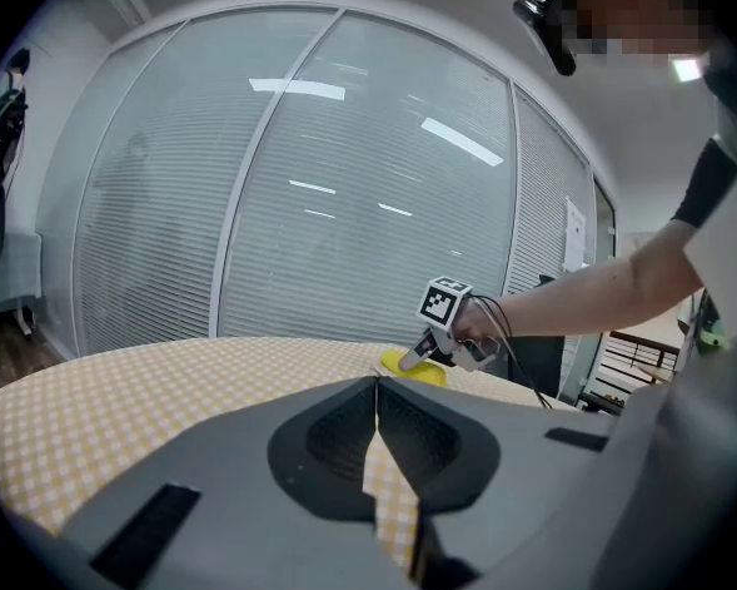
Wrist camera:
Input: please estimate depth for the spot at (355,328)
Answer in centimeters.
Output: The spot at (355,328) sits about 63.4 cm away.
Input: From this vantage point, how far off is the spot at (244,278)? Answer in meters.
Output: I'd estimate 0.534 m.
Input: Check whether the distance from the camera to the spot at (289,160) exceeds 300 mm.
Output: Yes
